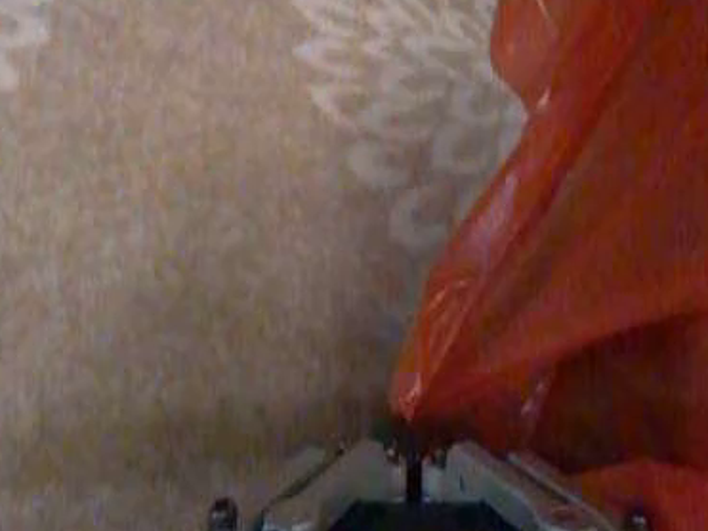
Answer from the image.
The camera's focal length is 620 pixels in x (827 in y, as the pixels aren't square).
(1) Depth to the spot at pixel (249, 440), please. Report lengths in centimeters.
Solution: 31.0 centimeters
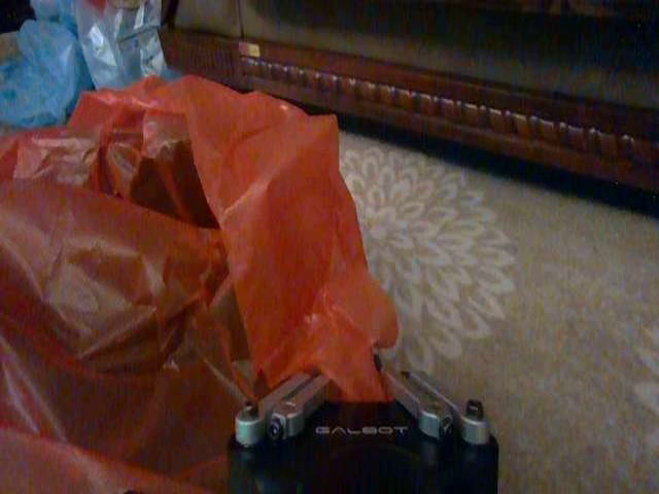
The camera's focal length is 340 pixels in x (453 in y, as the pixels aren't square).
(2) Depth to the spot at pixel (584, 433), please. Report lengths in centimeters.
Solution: 38.2 centimeters
